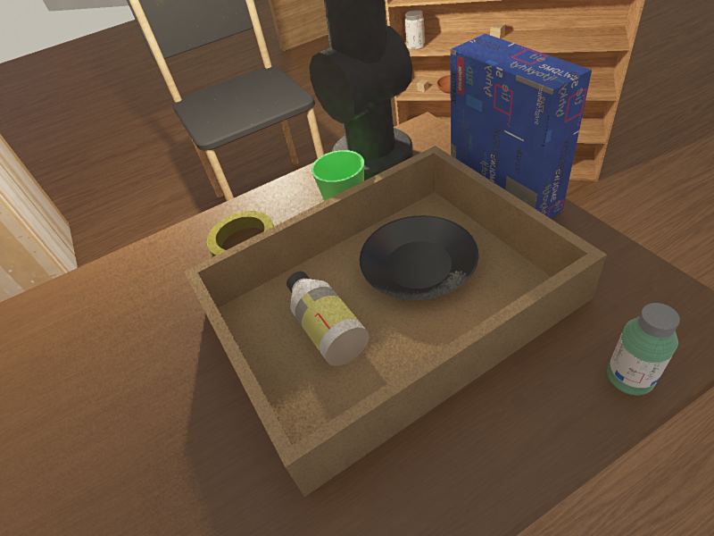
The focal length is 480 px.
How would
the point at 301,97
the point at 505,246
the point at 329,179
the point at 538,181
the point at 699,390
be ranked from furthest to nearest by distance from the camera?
the point at 301,97 > the point at 329,179 > the point at 505,246 > the point at 538,181 > the point at 699,390

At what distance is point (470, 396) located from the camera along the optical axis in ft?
1.70

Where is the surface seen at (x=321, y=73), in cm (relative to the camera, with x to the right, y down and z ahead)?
(-5.1, -28.3, 70.2)

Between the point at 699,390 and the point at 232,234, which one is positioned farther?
the point at 232,234

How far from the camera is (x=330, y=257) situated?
2.268 ft

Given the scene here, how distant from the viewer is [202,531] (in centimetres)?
46.3

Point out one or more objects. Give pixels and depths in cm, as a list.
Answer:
- plate [419, 257]: 66.0 cm
- bottle [644, 349]: 44.3 cm
- box [517, 118]: 58.9 cm

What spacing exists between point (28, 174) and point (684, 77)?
2.94m

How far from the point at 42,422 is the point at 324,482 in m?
0.36

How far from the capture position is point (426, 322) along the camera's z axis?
1.932ft

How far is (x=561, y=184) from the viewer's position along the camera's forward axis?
0.65m

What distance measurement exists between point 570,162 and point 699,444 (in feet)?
3.10

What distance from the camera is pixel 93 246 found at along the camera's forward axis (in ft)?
6.72

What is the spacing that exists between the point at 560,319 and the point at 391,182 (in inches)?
11.60

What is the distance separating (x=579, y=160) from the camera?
1.95m

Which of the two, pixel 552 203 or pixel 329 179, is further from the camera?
pixel 329 179

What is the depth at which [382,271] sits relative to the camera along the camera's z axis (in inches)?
25.53

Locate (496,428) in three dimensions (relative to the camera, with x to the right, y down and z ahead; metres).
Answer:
(0.142, 0.163, 0.489)
